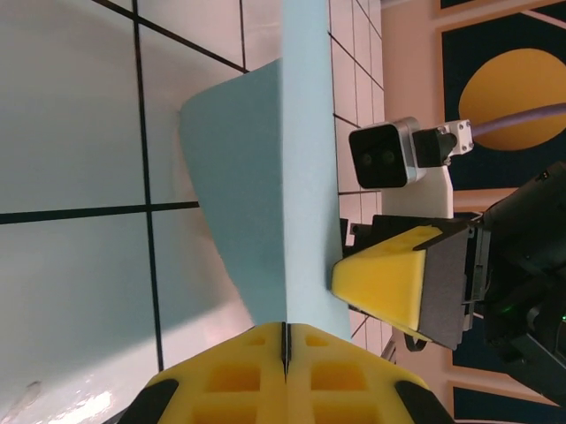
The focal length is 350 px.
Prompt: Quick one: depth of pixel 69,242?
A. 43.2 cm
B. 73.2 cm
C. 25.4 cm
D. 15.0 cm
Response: D.

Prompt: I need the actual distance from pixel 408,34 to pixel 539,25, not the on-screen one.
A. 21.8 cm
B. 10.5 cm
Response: A.

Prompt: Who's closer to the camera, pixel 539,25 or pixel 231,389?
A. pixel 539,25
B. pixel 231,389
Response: B.

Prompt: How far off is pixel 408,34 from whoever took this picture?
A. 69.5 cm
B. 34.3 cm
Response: A.

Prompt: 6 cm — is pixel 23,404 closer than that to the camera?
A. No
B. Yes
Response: A.

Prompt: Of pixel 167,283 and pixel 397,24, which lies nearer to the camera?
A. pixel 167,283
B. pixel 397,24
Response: A.

